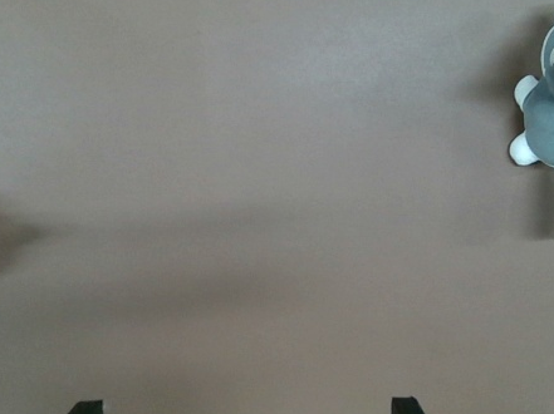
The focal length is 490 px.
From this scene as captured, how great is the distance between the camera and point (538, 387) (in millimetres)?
691

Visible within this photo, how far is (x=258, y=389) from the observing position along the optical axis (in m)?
0.707

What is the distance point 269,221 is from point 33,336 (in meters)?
0.390

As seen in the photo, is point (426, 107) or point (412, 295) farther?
point (412, 295)

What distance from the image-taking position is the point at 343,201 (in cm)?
65.8

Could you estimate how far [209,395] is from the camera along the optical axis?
712 mm

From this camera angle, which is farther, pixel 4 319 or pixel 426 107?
pixel 4 319

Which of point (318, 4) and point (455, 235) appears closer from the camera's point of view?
point (318, 4)

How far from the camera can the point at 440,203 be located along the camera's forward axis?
2.144ft

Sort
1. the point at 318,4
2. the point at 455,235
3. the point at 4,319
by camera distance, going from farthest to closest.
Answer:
the point at 4,319
the point at 455,235
the point at 318,4

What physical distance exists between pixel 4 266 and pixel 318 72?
0.515 metres

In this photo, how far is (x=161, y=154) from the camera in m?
0.656

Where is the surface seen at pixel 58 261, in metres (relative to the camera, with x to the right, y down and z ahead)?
(-0.309, 0.078, 0.685)

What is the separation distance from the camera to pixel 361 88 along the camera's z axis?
633 millimetres

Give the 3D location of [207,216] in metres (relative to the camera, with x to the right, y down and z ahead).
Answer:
(-0.094, 0.013, 0.667)

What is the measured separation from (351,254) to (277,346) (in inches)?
6.82

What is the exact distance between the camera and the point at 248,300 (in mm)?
685

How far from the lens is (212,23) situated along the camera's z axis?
2.058ft

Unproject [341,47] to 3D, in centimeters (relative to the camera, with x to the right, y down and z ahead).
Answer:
(8.2, -20.3, 62.6)

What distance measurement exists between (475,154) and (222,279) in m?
0.380

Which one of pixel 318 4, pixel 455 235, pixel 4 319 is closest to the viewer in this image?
pixel 318 4

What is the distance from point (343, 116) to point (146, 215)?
0.977 ft

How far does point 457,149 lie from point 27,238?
0.603m
